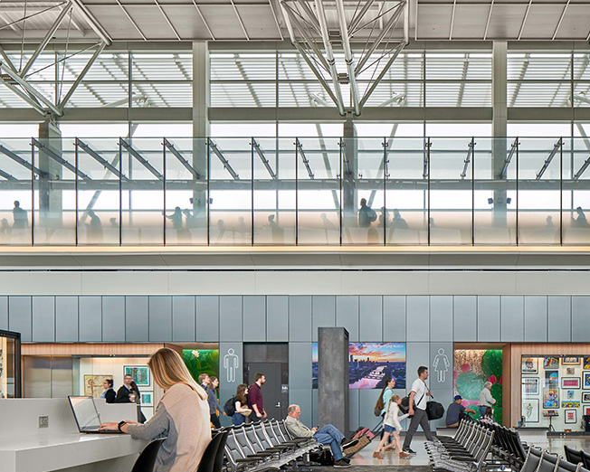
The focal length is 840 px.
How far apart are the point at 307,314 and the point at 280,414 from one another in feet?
9.36

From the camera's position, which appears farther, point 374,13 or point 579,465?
point 374,13

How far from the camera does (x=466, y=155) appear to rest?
1744 centimetres

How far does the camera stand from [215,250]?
17.4 m

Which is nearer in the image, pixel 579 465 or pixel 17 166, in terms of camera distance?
pixel 579 465

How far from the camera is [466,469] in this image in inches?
384

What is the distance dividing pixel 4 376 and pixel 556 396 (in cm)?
1455

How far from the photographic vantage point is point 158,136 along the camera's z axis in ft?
74.3

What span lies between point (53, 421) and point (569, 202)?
1371cm

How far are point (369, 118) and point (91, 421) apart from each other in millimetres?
17253

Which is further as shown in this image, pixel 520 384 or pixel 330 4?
pixel 520 384

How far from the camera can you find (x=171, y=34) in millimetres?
21971

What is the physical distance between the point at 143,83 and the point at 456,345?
11210 mm

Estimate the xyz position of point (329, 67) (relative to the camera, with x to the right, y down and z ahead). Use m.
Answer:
(0.80, -3.85, 19.02)

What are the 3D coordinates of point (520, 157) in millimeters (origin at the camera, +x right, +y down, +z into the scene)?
(4731, -1640, 17356)

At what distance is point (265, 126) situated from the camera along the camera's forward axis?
22.7 meters

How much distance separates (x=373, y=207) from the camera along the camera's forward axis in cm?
1753

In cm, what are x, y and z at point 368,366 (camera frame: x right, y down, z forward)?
(203, 358, 2292)

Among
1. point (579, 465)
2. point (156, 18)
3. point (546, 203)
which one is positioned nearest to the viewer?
point (579, 465)

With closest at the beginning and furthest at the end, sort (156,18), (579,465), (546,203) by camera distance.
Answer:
1. (579,465)
2. (546,203)
3. (156,18)

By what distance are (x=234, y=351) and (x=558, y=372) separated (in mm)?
9032

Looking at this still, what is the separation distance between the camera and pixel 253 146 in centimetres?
1767

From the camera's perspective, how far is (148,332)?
74.4 ft
